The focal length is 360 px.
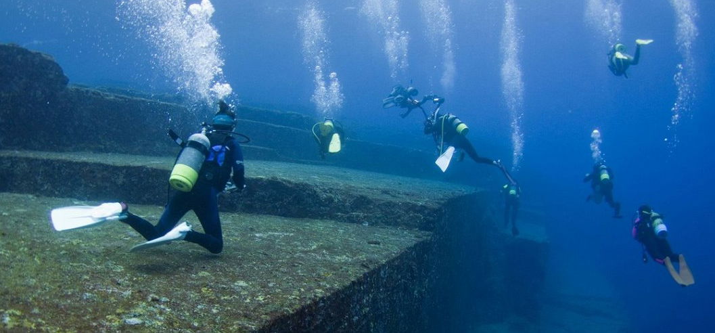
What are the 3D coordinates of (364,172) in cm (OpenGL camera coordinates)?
(24, -21, -1166)

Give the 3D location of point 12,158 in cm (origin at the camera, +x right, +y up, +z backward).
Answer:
(-502, 12, -530)

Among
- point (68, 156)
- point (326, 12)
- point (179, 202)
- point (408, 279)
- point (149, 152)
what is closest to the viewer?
point (179, 202)

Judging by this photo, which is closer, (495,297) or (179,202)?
(179,202)

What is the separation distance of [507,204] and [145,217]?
40.7 ft

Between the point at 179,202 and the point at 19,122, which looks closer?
the point at 179,202

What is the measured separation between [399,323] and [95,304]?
3.33 meters

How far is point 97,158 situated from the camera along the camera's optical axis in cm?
605

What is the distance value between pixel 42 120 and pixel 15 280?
5.62 metres

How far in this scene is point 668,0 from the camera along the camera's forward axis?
3569 centimetres

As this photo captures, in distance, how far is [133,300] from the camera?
7.64 feet

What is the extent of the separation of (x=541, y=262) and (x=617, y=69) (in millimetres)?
8162

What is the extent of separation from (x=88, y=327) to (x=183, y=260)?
51.1 inches

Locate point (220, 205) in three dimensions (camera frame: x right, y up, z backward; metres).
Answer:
(-2.17, -0.62, -5.79)

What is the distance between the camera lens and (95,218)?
302 centimetres

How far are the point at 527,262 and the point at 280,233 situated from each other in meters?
12.4

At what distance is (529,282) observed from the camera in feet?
46.2

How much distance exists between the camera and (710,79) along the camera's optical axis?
56656 millimetres

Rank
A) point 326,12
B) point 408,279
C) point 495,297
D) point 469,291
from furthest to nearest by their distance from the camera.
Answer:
point 326,12, point 495,297, point 469,291, point 408,279

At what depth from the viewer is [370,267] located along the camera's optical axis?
12.1 ft

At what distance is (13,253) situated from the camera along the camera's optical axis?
2.79 m

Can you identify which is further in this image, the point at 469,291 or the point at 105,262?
the point at 469,291

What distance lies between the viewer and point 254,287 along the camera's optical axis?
2826mm
